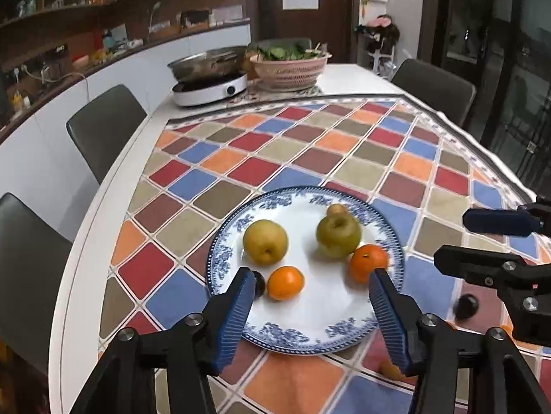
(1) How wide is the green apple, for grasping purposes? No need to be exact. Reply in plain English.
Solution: Somewhere near 5 cm.
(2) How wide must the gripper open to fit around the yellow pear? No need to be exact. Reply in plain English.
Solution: Maybe 5 cm.
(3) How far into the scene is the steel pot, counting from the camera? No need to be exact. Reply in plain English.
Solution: About 58 cm from the camera.
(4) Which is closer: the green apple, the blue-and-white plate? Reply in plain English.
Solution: The blue-and-white plate is nearer the lens.
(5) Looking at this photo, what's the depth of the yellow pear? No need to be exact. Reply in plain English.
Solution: The depth is 24 cm.
